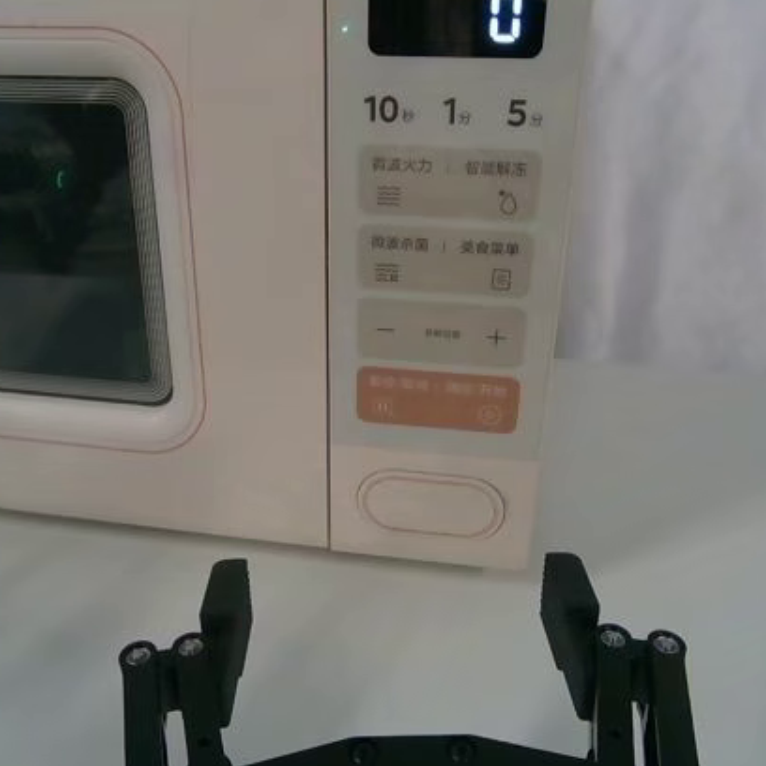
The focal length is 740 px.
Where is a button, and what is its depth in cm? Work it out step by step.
Position in the image: (423, 504)
Edge pixels: (357, 497), (506, 511)
Apparent size = sqrt((506 - 357)**2 + (511 - 497)**2) = 150 px
True size ~ 5.8 cm
Depth = focal length * true size / apparent size = 740 * 5.8 / 150 = 28.6 cm
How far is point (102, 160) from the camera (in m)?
0.26
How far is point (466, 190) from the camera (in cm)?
24.0
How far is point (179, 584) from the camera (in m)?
0.30
